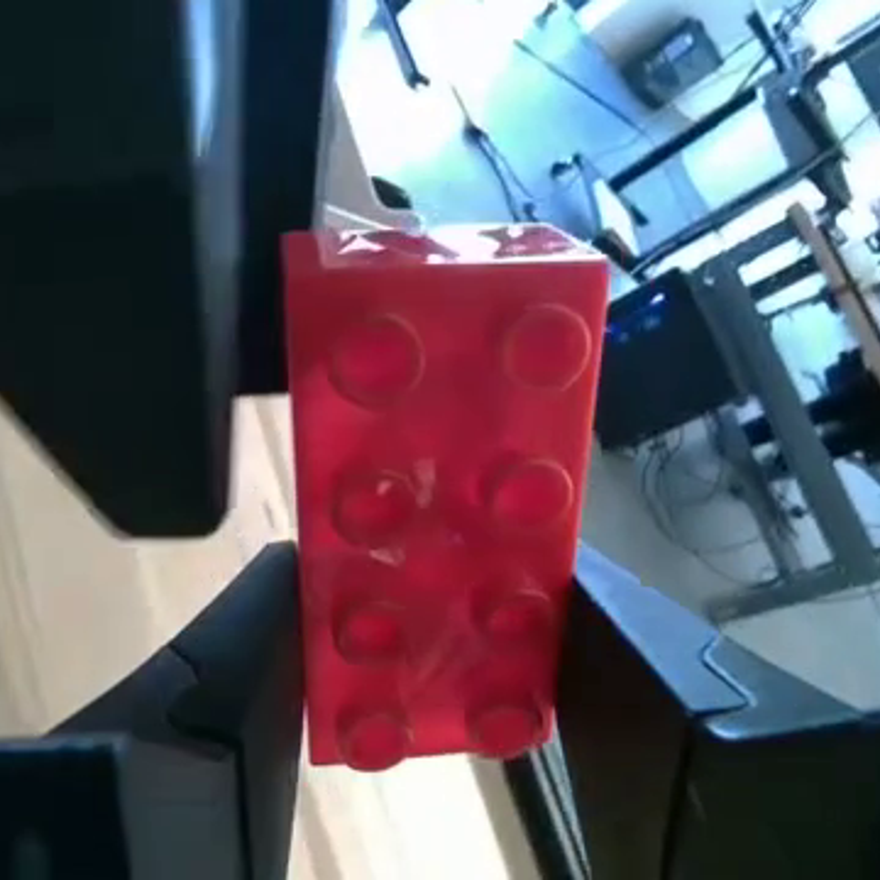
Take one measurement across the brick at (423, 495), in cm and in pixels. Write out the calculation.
Physical size ≈ 3.1 cm
Endpoints: (298, 501), (582, 488)
Size in the image = √((582 − 298)² + (501 − 488)²) = 284 px
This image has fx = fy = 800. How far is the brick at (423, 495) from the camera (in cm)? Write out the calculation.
Distance from the camera = focal length × physical size ÷ size in the image = 800 × 3.1 ÷ 284 = 8.7 cm
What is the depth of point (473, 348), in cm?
8.0
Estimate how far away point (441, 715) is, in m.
0.096
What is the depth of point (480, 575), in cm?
8.9
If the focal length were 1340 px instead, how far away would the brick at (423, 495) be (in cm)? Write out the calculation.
Distance from the camera = focal length × physical size ÷ size in the image = 1340 × 3.1 ÷ 284 = 14.6 cm
